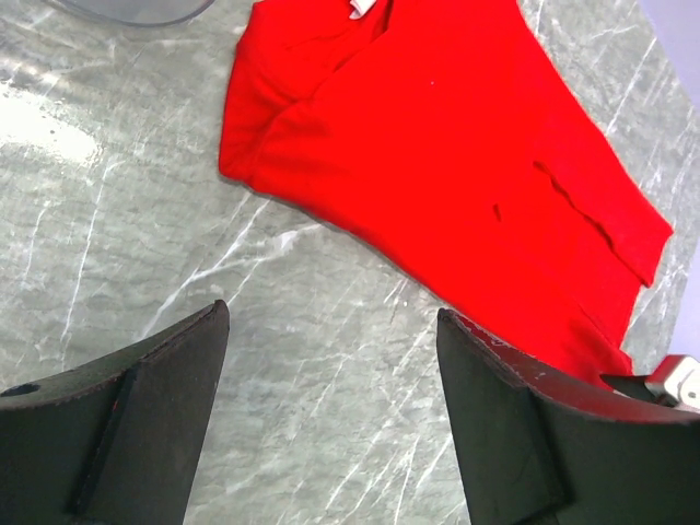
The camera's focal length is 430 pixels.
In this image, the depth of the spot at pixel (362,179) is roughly 30.4 centimetres.
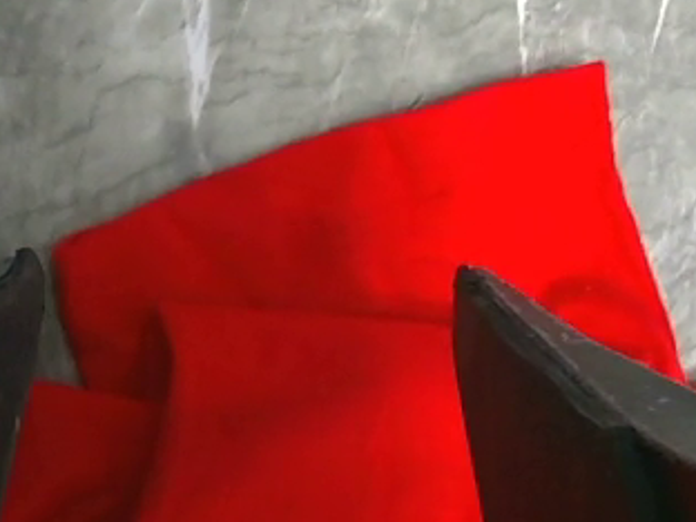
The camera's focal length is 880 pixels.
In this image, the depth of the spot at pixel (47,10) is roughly 14.6 centimetres.
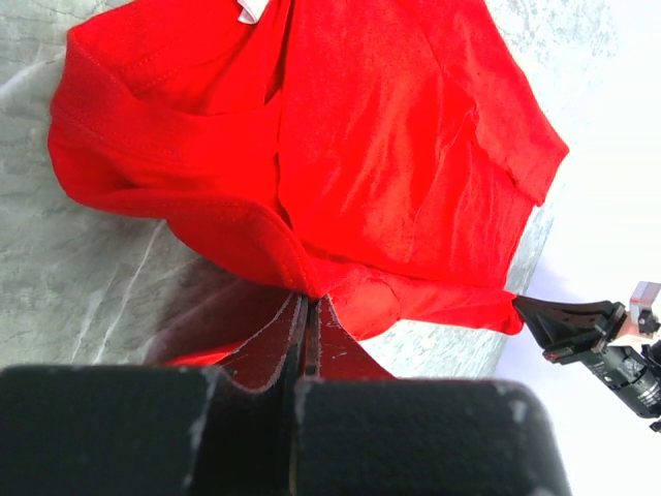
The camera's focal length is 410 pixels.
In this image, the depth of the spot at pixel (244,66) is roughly 19.0 centimetres.
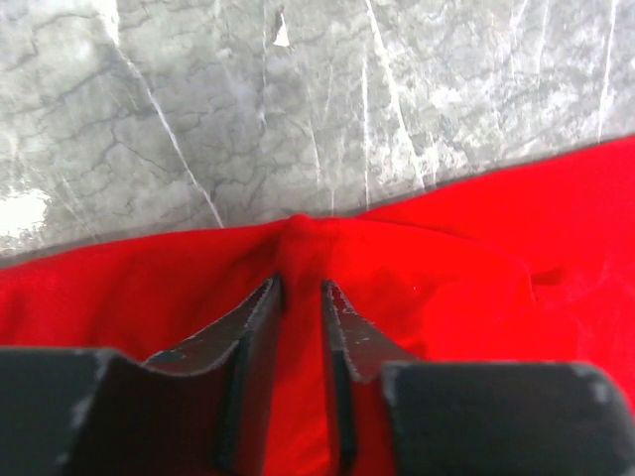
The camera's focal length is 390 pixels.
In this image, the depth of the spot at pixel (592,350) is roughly 28.5 centimetres.
